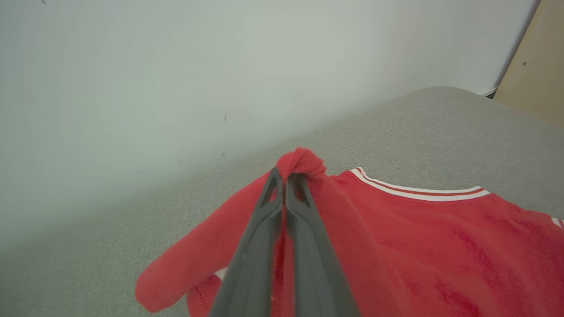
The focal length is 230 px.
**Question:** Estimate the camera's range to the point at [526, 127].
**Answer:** 36.1 centimetres.

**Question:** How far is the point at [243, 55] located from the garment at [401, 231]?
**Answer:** 37.9 centimetres.

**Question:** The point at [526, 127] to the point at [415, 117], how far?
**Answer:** 17.5 centimetres.

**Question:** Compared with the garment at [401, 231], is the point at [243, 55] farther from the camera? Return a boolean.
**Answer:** True

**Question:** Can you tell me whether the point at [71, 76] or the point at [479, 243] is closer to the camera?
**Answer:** The point at [479, 243].

